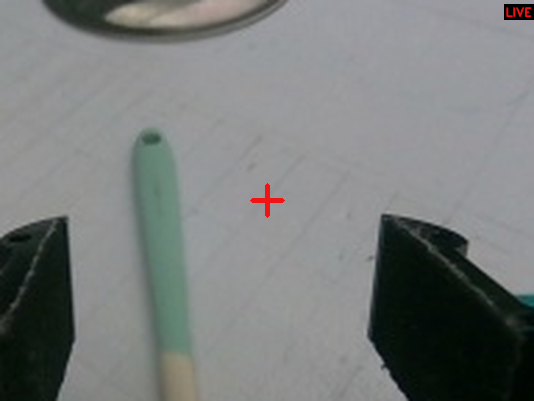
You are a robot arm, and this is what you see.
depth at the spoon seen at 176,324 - 7 inches
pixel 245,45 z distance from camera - 12 inches
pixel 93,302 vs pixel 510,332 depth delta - 5 inches
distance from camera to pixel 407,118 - 11 inches
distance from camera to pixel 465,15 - 13 inches
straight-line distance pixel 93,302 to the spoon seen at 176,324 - 1 inch
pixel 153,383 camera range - 7 inches
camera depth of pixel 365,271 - 8 inches
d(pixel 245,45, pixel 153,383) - 7 inches
